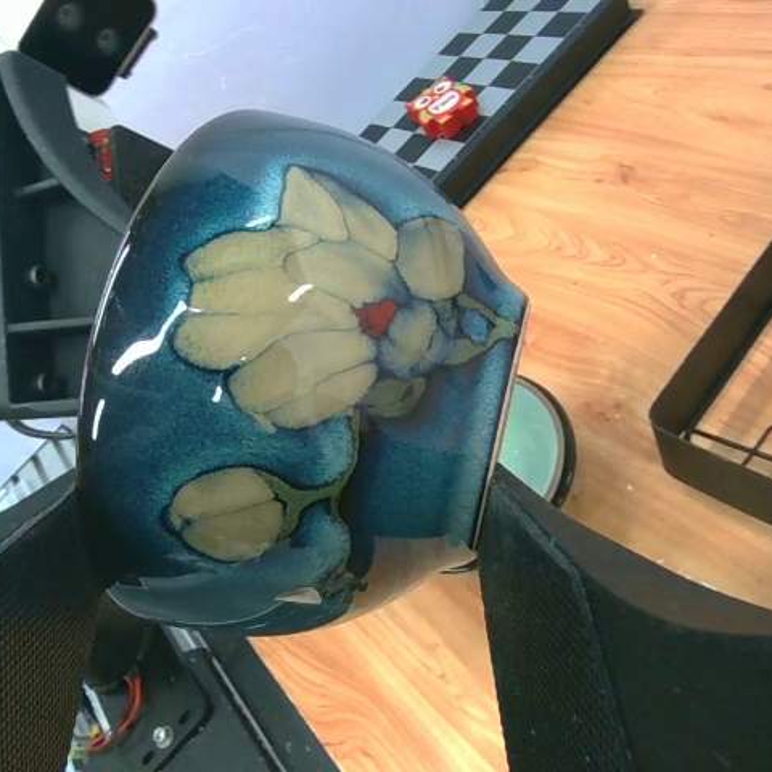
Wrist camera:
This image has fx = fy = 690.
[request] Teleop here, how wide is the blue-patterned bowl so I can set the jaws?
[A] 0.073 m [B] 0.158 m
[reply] [A] 0.073 m
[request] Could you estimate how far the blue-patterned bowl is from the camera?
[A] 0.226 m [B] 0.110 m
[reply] [B] 0.110 m
